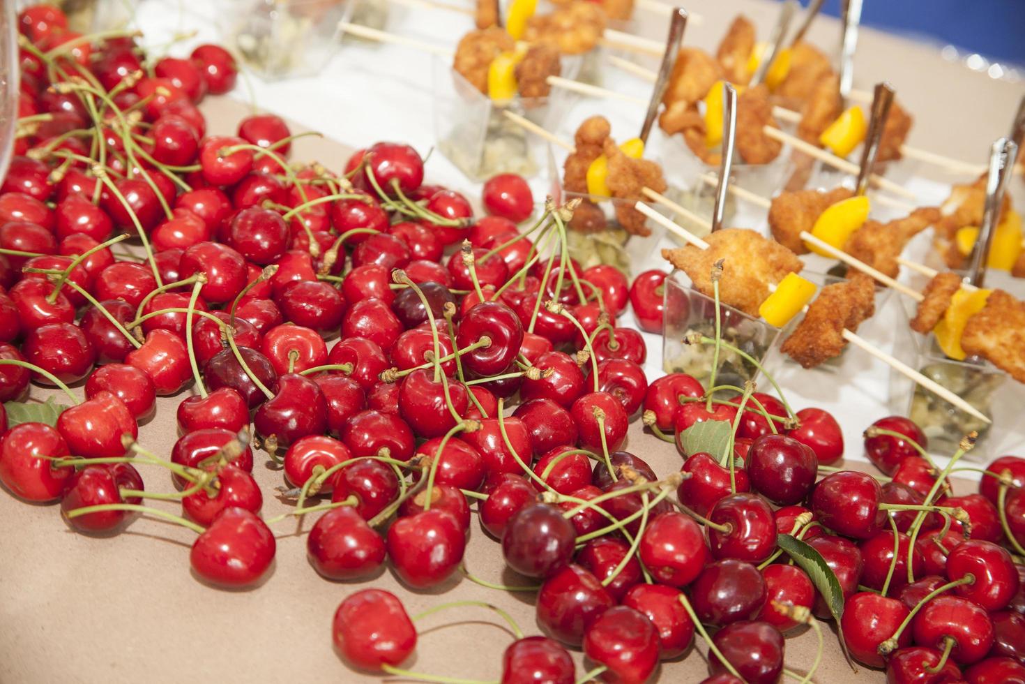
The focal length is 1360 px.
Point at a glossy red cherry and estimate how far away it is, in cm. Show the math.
Location: (373, 629)
Edge pixels: (339, 605), (409, 655)
Span in the image = √((409 - 339)² + (655 - 605)²) = 86 px
Actual span ≈ 2.4 cm
Depth = focal length · actual span / span in the image = 1360 · 2.4 / 86 = 38.0 cm
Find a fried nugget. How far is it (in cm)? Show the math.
Location: (737, 266)
Edge pixels: (662, 255), (800, 271)
Span in the image = √((800 - 662)² + (271 - 255)²) = 139 px
Actual span ≈ 5.1 cm
Depth = focal length · actual span / span in the image = 1360 · 5.1 / 139 = 49.9 cm
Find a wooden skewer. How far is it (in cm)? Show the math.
Location: (846, 334)
Edge pixels: (638, 202), (991, 421)
Span in the image = √((991 - 638)² + (421 - 202)²) = 415 px
Actual span ≈ 15.0 cm
Depth = focal length · actual span / span in the image = 1360 · 15.0 / 415 = 49.2 cm
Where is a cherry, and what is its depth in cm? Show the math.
Location: (839, 566)
Edge pixels: (829, 616), (841, 537)
Span in the image = √((841 - 829)² + (616 - 537)²) = 80 px
Actual span ≈ 2.5 cm
Depth = focal length · actual span / span in the image = 1360 · 2.5 / 80 = 42.5 cm
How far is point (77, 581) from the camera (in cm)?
40.0
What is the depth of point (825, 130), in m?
0.642
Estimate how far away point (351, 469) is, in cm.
41.3
